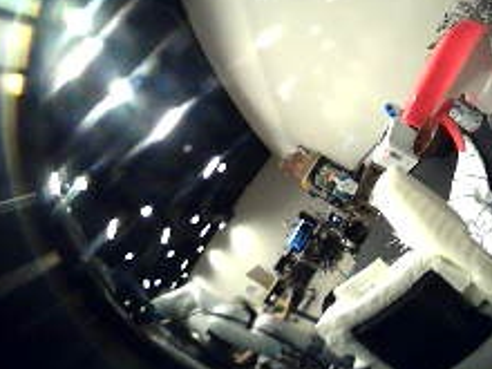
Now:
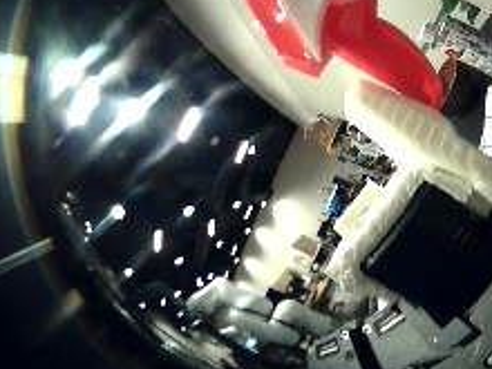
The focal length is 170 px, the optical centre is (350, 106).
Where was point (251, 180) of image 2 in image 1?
[214, 197]
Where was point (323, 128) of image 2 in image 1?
[301, 160]
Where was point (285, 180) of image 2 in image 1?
[248, 205]
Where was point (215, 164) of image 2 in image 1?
[182, 172]
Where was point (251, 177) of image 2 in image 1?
[215, 195]
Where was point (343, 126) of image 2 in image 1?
[321, 160]
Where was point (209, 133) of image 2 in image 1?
[183, 138]
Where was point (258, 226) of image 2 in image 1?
[212, 247]
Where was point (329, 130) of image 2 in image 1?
[307, 163]
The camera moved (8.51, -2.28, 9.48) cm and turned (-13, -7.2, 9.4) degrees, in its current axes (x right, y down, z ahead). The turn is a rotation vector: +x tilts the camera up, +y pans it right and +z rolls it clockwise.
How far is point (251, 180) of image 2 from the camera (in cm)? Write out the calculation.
Same point in image 1: (214, 197)
Lens distortion: too large to triangulate
Depth ≈ 464.8 cm
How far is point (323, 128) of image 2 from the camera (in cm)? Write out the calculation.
Same point in image 1: (301, 160)
Lens distortion: small
With the camera's turn undone = (301, 160) rotated by (13, 7.2, -9.4) degrees = (331, 124)
Shift in x = 331 − 323 = 8 px, too small to triangulate
Depth ≈ 266.3 cm
